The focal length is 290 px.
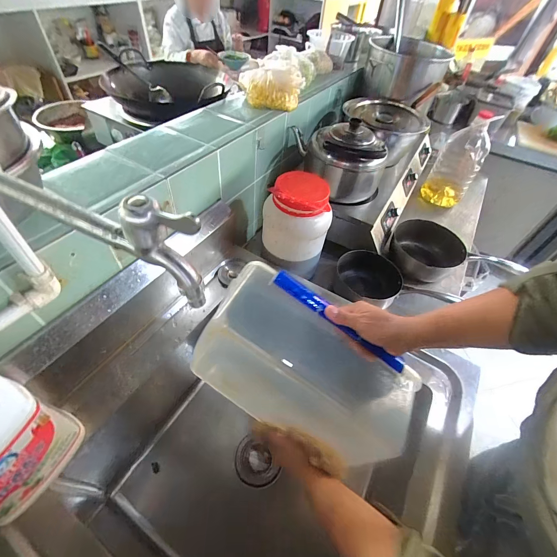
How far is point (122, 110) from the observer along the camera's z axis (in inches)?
32.83

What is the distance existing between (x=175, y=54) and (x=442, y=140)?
1.575 metres

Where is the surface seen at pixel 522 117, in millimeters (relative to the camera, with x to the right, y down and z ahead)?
(1171, -773, 1372)

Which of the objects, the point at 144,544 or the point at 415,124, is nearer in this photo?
the point at 144,544

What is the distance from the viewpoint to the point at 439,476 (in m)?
0.499

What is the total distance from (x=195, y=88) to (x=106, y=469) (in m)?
1.088

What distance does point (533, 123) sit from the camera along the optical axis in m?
1.355

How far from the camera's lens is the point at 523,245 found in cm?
155.8

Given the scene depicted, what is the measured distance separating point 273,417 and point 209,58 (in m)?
1.854

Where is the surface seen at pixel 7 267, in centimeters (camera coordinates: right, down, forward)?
(-34.8, -1.4, 36.7)

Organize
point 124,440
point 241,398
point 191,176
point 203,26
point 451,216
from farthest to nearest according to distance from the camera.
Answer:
point 203,26 > point 451,216 > point 191,176 > point 124,440 > point 241,398

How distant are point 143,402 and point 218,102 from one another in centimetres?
78.0

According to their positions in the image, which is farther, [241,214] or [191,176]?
[241,214]

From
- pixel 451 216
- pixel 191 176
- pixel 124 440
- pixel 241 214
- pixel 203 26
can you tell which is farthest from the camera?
pixel 203 26

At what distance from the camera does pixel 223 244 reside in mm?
740

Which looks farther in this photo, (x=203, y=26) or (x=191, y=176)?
(x=203, y=26)

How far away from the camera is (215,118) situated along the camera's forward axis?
0.710 metres

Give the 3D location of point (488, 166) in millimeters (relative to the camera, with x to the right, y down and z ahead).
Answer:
(911, -486, 1242)

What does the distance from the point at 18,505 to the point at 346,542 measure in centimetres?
43.4

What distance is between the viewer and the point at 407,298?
81.9 centimetres

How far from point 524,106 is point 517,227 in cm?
56.7

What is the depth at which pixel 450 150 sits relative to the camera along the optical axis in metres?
1.046

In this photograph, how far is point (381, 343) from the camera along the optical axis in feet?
1.414
